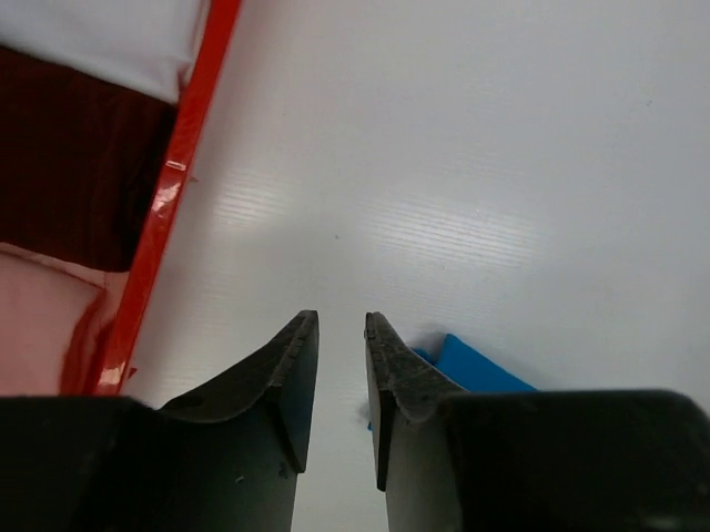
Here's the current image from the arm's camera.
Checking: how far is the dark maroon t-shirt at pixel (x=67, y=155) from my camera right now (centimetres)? 26.0 centimetres
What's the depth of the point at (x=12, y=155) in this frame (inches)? 9.9 inches
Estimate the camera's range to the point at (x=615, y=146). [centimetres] 38.3 centimetres
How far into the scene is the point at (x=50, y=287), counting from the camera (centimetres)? 27.8 centimetres
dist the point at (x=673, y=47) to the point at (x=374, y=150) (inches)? 11.6 inches
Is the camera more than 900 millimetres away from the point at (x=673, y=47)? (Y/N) N
